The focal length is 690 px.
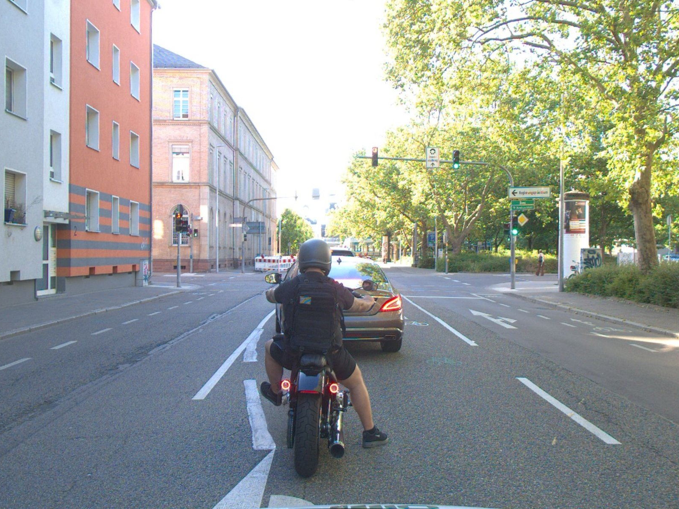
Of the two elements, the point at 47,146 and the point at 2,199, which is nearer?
the point at 2,199

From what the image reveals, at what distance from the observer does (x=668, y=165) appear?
2195 centimetres

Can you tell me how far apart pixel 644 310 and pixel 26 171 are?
16.9 m

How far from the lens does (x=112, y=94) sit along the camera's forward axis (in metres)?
25.9

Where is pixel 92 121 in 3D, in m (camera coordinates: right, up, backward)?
(-8.80, 4.51, -24.50)

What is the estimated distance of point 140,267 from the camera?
1169 inches

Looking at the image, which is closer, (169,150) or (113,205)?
(113,205)

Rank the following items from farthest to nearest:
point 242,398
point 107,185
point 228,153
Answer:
1. point 228,153
2. point 107,185
3. point 242,398

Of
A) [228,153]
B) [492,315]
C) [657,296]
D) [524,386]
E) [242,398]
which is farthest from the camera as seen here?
[228,153]

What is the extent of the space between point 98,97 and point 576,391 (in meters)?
21.2

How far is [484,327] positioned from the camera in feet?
47.8

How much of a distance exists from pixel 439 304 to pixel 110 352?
12142 mm

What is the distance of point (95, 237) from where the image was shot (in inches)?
952

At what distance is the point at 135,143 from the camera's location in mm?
29544

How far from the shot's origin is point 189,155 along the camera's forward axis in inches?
1907

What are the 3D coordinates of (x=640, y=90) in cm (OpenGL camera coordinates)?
(782, 408, -1770)

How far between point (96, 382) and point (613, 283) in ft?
57.9

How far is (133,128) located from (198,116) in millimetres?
20149

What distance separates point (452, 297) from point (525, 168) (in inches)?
1132

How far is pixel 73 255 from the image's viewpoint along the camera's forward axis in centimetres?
2207

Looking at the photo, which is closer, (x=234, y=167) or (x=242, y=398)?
(x=242, y=398)

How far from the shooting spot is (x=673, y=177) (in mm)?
26155

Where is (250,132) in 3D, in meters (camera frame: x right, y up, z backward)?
(-9.04, 11.78, -69.28)
